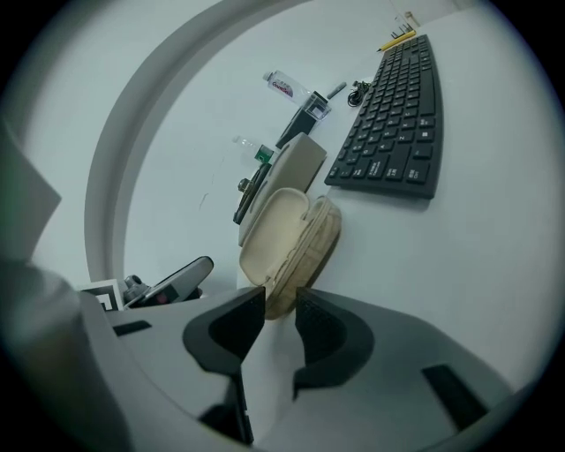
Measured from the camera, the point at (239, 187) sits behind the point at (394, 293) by 16.6 inches.
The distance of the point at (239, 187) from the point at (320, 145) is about 13.2 inches.
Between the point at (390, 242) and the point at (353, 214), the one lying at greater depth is the point at (353, 214).
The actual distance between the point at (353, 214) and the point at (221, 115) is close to 24.9 inches.
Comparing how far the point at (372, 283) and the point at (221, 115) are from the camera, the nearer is the point at (372, 283).
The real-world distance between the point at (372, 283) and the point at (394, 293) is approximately 0.7 inches.
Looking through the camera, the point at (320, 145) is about 11.3 inches away.
